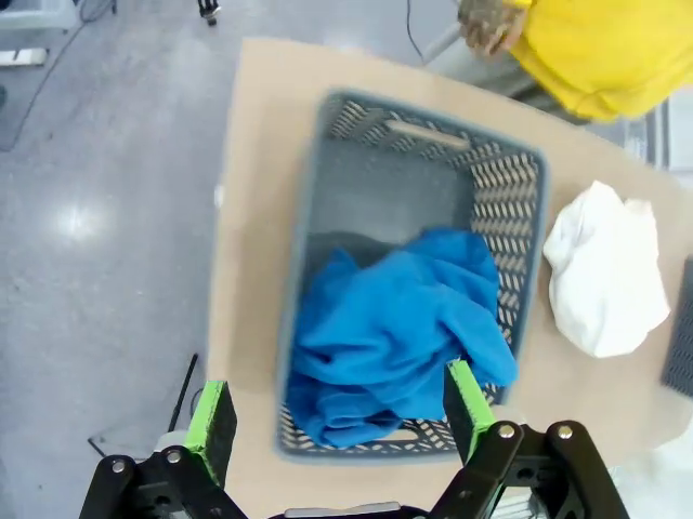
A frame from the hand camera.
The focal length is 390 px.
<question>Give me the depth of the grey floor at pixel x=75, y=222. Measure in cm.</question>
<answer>about 109.6 cm</answer>
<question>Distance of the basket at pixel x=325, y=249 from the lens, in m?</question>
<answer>about 0.409 m</answer>
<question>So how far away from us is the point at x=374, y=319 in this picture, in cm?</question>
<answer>about 27.6 cm</answer>
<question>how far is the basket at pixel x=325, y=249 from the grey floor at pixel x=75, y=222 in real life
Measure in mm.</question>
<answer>about 1130 mm</answer>
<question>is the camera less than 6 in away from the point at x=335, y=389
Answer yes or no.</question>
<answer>no</answer>
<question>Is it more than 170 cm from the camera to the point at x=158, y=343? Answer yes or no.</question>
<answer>no</answer>
